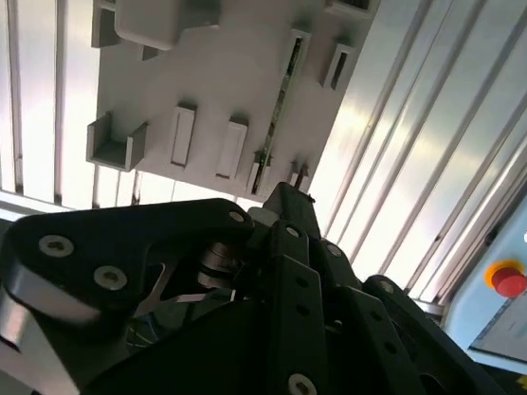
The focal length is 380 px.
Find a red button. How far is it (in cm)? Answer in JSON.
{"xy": [509, 281], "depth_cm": 35.8}
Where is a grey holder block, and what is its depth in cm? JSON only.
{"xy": [105, 152], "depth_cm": 33.0}
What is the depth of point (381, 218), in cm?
38.9
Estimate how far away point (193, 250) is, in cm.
10.7
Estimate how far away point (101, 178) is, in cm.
37.7
